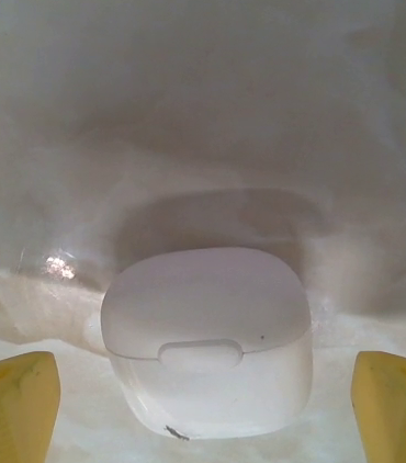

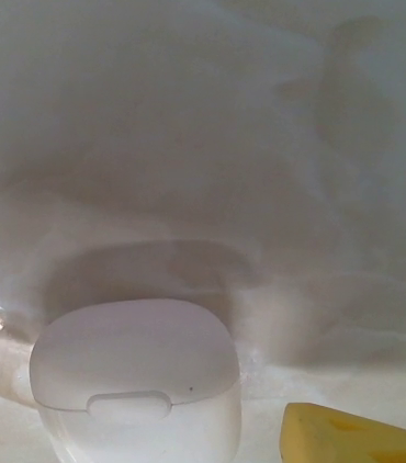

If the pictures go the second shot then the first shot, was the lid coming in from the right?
no
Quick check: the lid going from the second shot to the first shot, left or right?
right
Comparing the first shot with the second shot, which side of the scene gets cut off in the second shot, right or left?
left
